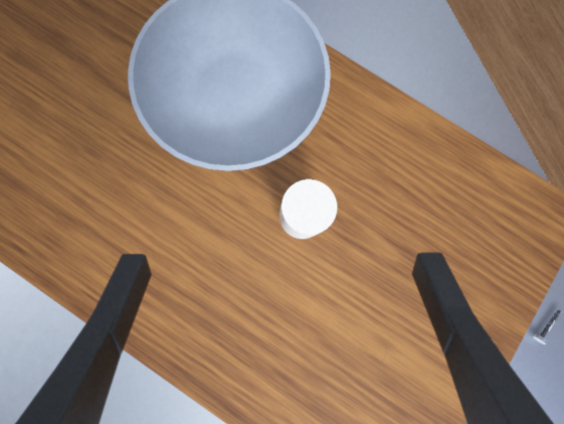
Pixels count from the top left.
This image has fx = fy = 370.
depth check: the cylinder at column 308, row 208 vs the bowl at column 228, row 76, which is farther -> The bowl
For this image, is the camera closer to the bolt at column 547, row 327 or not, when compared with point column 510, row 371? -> Nope
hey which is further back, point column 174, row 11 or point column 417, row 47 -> Point column 417, row 47
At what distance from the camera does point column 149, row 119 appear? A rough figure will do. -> 22 centimeters
